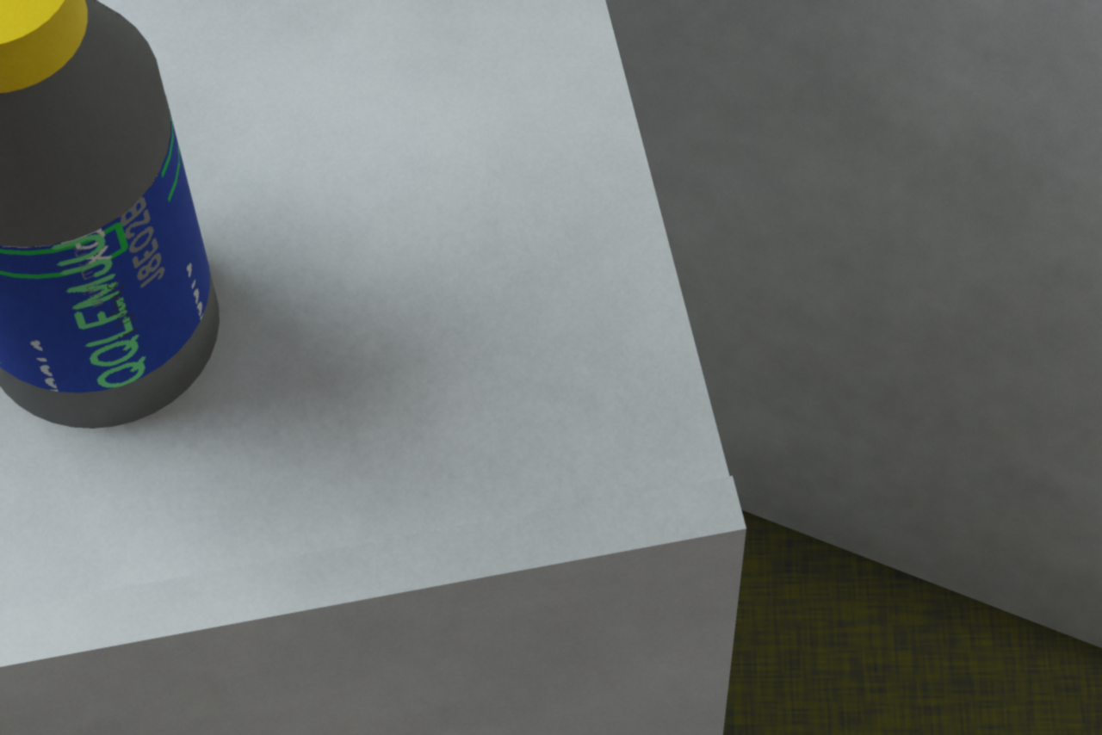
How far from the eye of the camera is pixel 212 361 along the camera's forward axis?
52.1 cm

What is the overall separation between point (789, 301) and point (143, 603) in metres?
0.546

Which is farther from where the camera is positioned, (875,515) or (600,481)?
(875,515)

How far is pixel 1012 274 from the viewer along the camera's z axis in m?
0.925

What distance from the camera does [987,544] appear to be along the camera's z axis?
1.103 metres

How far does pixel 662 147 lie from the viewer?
95.3cm

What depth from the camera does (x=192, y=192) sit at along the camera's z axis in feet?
1.778

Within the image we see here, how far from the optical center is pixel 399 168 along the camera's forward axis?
1.785 ft

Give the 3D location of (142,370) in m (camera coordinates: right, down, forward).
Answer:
(-0.081, 0.001, 0.500)

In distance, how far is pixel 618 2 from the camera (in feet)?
2.915

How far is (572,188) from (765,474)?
1.999 feet

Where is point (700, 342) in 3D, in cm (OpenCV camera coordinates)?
(6.3, -1.1, 106.3)

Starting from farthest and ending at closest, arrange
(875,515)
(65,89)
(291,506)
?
(875,515)
(291,506)
(65,89)

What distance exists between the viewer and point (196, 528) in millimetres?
502

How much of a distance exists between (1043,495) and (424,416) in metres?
0.583

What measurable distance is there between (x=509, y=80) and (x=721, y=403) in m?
0.556

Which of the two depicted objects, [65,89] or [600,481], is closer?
[65,89]

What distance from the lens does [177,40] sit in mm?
562

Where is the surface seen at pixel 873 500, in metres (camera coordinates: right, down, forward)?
(0.142, 0.059, 1.114)

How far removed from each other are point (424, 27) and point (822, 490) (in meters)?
0.597

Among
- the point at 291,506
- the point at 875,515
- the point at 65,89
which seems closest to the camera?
the point at 65,89

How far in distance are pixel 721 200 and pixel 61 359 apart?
507 mm
